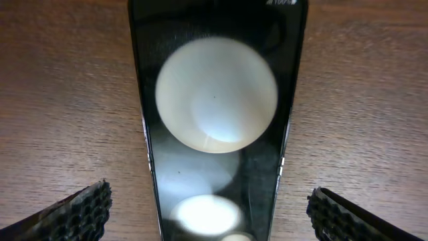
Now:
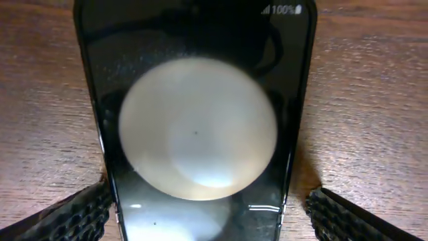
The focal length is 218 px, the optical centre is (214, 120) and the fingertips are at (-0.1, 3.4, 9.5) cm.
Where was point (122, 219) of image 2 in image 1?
[153, 168]
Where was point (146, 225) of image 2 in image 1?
[172, 173]
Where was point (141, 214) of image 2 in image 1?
[168, 164]
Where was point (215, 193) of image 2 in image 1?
[227, 147]
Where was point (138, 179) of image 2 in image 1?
[168, 134]
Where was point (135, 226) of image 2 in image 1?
[164, 174]
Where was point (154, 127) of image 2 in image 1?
[183, 92]
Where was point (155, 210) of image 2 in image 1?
[179, 160]
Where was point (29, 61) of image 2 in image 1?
[89, 41]
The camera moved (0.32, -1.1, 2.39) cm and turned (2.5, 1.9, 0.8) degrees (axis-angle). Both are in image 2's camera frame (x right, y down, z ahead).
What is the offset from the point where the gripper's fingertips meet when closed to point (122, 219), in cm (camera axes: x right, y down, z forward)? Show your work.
Same point in image 1: (153, 168)
Lens distortion: small
Without the rotation = (153, 168) rotated by (-2.5, -1.9, -0.8) degrees = (145, 180)
Shift in y = 180 - 219 = -39 px
Pixels from centre = 180 - 120 = 60 px
Depth = (focal length · move down - pixels from centre · move ahead) / shift = (218 · (-1.1) - 60 · 2.39) / (-39) = (-239.8 - 143.4) / (-39) = -383.2 / (-39) = 9.8 cm
Right of the camera = (x - centre x) · depth / focal length = (122 - 214) · 9.8 / 218 = -4.1 cm
Down from the camera = (y - centre y) · depth / focal length = (219 - 120) · 9.8 / 218 = 4.5 cm
From the fingertips = (right, down, depth) - fingertips = (-4.1, 4.5, 9.8) - (-0.1, 3.4, 9.5) = (-4.0, 1.1, 0.3) cm
Is that point where the fingertips would close? maybe
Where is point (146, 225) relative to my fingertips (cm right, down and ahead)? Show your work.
Same point in image 1: (172, 173)
Lens distortion: small
Without the rotation = (172, 173) rotated by (-2.5, -1.9, -0.8) degrees = (165, 184)
Shift in y = 184 - 225 = -41 px
Pixels from centre = 184 - 120 = 64 px
Depth = (focal length · move down - pixels from centre · move ahead) / shift = (218 · (-1.1) - 64 · 2.39) / (-41) = (-239.8 - 152.96) / (-41) = -392.76 / (-41) = 9.6 cm
Right of the camera = (x - centre x) · depth / focal length = (146 - 214) · 9.6 / 218 = -3.0 cm
Down from the camera = (y - centre y) · depth / focal length = (225 - 120) · 9.6 / 218 = 4.6 cm
From the fingertips = (right, down, depth) - fingertips = (-3.0, 4.6, 9.6) - (-0.1, 3.4, 9.5) = (-2.9, 1.2, 0.1) cm
Is that point where the fingertips would close? maybe
